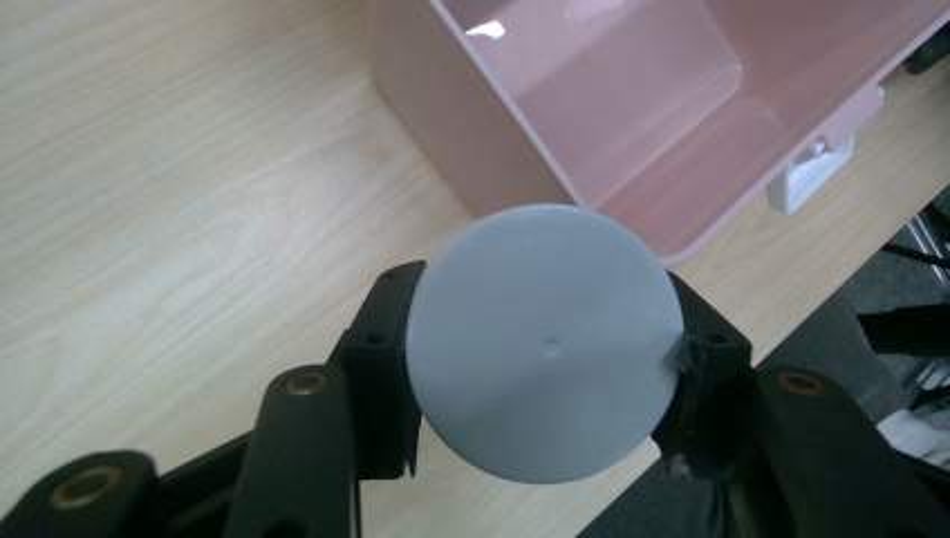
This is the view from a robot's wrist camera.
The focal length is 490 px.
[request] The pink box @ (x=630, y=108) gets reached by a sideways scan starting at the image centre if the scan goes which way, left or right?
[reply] right
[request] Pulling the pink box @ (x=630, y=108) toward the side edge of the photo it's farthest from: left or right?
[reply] left
